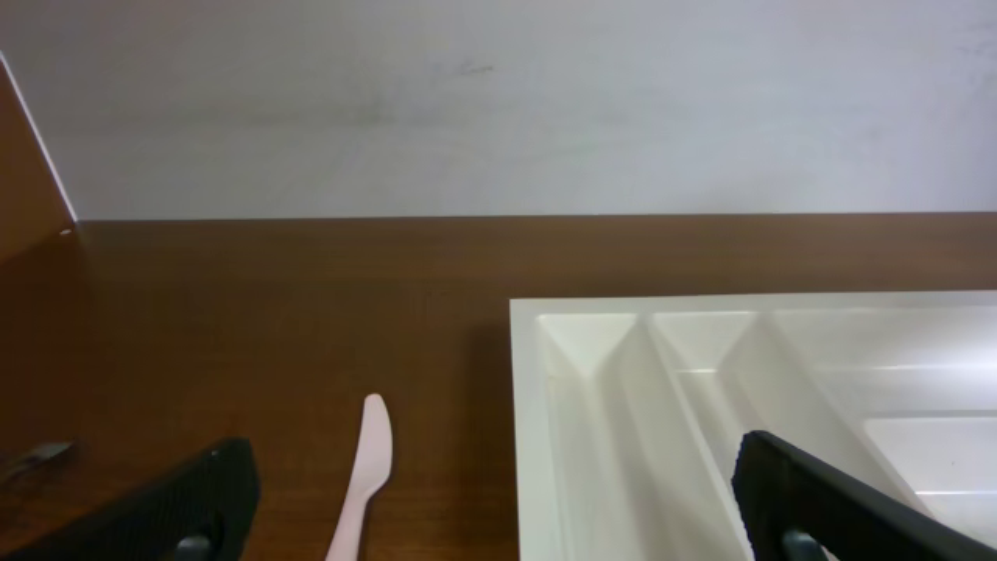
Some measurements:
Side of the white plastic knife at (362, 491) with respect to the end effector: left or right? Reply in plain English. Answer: Compared with the jaws, the white plastic knife at (362, 491) is off to the left.
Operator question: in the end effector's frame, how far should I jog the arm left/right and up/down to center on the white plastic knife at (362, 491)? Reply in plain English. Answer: To line the gripper up with the white plastic knife at (362, 491) in its own frame, it should move 7.6cm left and 15.6cm down.
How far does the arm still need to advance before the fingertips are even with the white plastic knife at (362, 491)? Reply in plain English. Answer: In the pointing direction, the distance still to close between the jaws and the white plastic knife at (362, 491) is 12.9cm.
